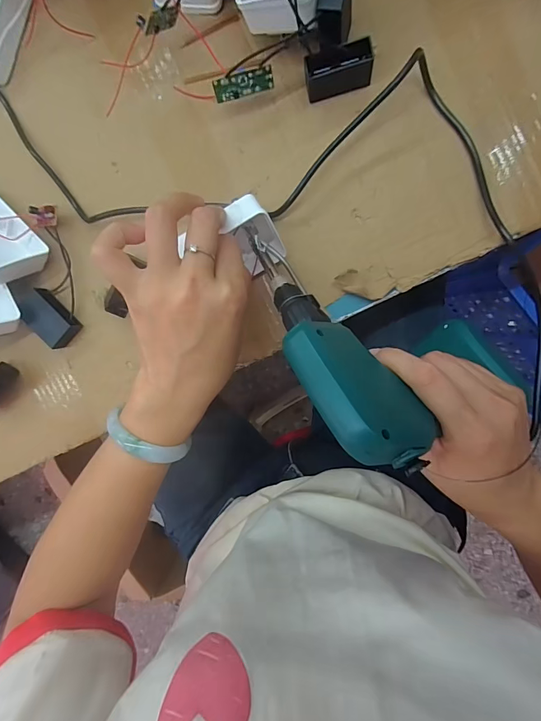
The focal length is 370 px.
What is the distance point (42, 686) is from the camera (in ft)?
0.73

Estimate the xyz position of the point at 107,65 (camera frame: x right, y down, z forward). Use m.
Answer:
(-0.135, -0.245, 0.310)

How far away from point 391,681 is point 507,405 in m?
0.16

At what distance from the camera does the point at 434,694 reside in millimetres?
186

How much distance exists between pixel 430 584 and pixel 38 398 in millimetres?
358

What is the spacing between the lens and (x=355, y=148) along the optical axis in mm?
296

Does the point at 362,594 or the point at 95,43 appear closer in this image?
the point at 362,594

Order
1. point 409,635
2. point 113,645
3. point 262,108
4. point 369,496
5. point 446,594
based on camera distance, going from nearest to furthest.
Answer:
point 409,635, point 446,594, point 113,645, point 262,108, point 369,496

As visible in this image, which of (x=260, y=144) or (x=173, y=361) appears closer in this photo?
(x=173, y=361)

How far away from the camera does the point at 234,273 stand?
0.742ft

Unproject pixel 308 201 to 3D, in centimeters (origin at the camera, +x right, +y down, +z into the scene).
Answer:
(3.2, -13.1, 30.8)

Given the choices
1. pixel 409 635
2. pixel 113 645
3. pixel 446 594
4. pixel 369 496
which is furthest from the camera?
pixel 369 496

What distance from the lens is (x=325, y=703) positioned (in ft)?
0.62

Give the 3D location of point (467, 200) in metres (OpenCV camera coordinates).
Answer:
(0.154, -0.125, 0.291)

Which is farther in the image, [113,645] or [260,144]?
[260,144]

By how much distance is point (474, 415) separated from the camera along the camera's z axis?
21.1cm

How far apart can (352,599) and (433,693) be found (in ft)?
0.20

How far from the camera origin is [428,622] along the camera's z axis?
0.701ft

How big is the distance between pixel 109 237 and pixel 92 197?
148 mm

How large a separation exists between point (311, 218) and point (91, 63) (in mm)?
228

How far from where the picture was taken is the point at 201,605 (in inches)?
9.75

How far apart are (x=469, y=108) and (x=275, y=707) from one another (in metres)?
0.41

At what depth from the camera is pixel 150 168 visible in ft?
1.05
